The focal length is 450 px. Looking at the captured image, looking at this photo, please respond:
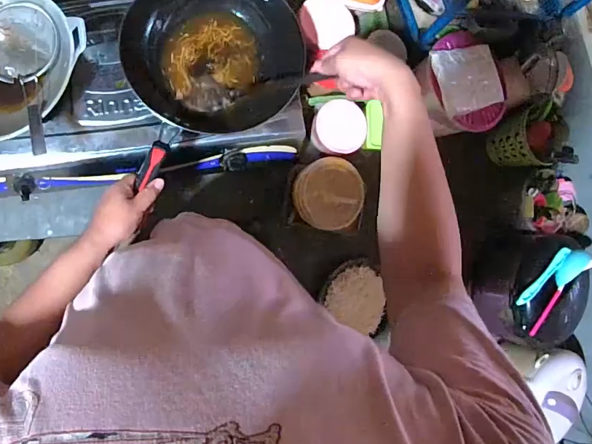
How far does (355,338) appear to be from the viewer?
0.356 m

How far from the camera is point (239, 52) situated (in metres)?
0.784

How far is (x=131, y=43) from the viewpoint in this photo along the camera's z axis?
652mm

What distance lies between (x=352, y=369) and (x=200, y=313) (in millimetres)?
132

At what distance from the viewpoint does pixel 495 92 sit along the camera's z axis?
2.904 ft

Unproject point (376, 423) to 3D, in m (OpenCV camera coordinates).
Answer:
(0.057, 0.129, 0.265)

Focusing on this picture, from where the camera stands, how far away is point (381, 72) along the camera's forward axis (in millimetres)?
519

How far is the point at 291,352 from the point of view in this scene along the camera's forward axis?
0.322 m

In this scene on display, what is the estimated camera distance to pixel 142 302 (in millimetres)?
369

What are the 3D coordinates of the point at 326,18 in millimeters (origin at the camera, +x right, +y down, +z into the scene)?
(81, -431, 895)

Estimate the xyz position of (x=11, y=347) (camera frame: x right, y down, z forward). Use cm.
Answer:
(-32.6, 16.2, 43.8)

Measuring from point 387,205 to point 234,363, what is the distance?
0.292 metres

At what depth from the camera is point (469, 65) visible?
86.2 cm

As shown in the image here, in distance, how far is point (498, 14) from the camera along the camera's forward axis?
3.300ft
